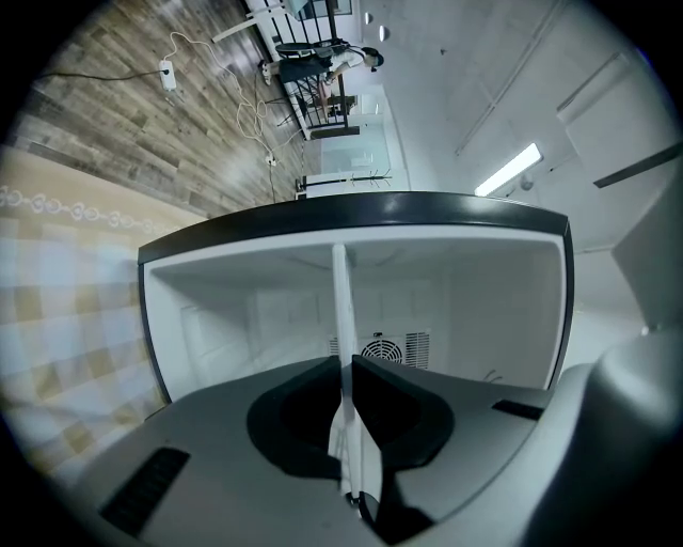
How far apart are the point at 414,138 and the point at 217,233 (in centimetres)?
395.0

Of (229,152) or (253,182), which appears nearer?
(229,152)

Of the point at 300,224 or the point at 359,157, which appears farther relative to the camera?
the point at 359,157

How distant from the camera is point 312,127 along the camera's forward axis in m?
2.667

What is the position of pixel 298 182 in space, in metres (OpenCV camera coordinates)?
(-0.840, -1.700, 2.715)

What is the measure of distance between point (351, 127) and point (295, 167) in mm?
1658

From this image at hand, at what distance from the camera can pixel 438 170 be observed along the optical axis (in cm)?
249.3

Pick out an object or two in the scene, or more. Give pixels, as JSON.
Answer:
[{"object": "round fan grille", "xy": [385, 350]}, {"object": "shelf", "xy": [343, 311]}]

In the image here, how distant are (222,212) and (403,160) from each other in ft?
10.161

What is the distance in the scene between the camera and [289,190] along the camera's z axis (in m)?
2.387

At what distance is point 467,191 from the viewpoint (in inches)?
89.16

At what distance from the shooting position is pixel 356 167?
2.832 metres

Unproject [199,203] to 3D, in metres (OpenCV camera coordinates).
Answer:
(-0.989, -0.480, 0.838)

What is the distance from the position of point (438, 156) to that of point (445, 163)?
0.689 feet

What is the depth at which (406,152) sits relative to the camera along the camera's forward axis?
102.05 inches

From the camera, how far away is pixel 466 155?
2090mm

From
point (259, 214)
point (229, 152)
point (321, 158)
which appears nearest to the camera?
point (259, 214)

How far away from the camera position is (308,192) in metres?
2.854
